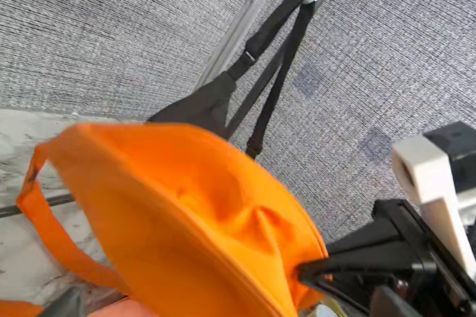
- lens-to-orange webbing strap located at [71, 256] distance (metres): 0.396
- hand lateral shift for the orange webbing strap located at [71, 256] (metres; use signs: + is right): -0.207
